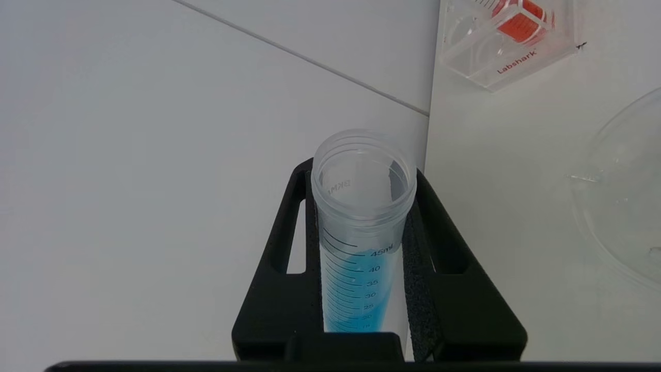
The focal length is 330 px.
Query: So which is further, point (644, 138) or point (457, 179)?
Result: point (457, 179)
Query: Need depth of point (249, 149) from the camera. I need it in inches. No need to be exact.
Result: 13 inches
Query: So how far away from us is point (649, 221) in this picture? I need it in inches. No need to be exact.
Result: 8 inches
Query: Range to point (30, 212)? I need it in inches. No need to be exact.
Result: 10 inches
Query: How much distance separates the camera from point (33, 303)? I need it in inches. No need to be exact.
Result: 10 inches
